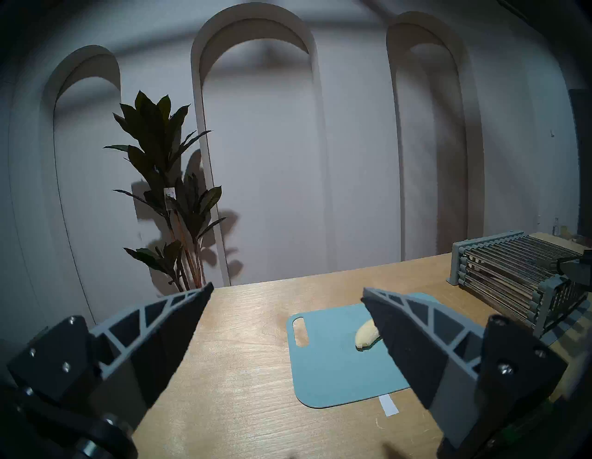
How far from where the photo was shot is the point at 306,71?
149.9 cm

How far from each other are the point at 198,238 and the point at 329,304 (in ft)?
3.92

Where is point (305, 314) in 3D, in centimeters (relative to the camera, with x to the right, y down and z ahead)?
(2.8, 16.1, 41.3)

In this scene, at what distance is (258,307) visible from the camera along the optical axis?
1.486 ft

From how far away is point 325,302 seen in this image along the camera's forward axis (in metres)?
0.45

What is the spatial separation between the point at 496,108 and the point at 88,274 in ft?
12.00

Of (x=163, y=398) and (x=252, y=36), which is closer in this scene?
(x=163, y=398)

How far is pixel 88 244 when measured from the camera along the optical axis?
1571mm

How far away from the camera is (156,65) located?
48.02 inches

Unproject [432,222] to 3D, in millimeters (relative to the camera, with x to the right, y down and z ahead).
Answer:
(1206, -43, 1812)

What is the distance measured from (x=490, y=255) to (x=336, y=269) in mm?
1254

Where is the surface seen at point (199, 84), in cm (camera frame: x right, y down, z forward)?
(-61.7, -98.2, 141.7)

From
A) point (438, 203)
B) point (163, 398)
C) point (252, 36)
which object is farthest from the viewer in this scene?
point (438, 203)

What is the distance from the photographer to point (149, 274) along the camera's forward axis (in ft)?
5.44

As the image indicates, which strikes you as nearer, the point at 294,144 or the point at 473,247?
the point at 473,247

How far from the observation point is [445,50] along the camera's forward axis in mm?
1547

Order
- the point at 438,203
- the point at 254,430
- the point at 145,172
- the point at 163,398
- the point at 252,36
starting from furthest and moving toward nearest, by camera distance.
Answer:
the point at 438,203 → the point at 252,36 → the point at 145,172 → the point at 163,398 → the point at 254,430

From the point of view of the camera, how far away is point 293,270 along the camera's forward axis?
70.23 inches

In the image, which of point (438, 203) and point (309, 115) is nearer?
point (309, 115)

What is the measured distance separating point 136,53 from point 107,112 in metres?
0.50

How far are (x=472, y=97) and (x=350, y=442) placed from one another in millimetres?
2325

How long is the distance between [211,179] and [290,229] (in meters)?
0.68

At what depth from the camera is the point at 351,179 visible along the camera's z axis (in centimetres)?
148.5
